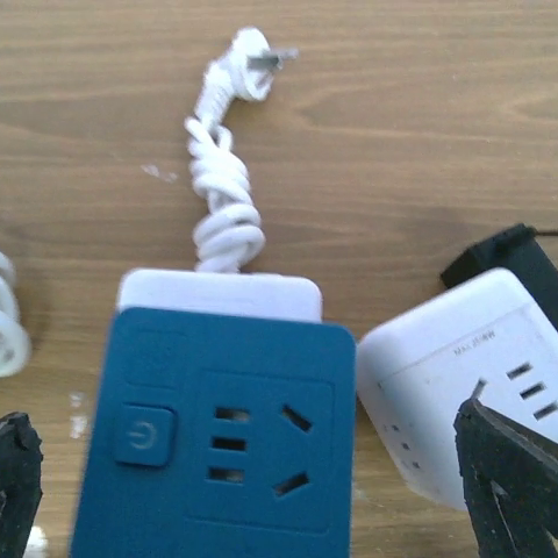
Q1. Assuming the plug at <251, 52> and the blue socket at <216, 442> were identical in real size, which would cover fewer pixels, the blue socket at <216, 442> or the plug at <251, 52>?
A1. the plug

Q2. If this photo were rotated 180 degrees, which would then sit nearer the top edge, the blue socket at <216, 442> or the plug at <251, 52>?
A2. the blue socket

